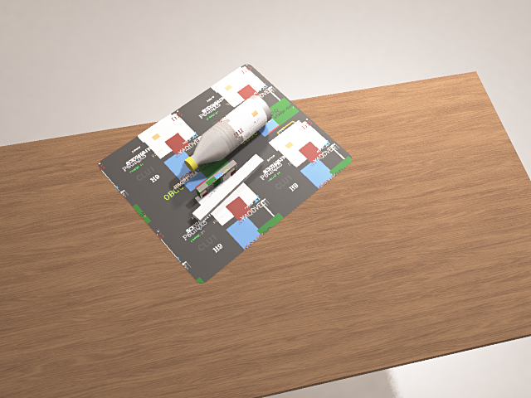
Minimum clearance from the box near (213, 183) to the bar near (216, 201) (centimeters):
0.7
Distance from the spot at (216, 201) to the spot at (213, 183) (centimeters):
3.9
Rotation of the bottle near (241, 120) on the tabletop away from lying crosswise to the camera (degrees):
45
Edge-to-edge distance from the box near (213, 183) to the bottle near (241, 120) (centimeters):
1.8
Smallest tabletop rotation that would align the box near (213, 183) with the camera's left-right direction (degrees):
43
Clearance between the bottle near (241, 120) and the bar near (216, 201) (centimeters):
3.9
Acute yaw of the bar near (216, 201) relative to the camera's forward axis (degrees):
38
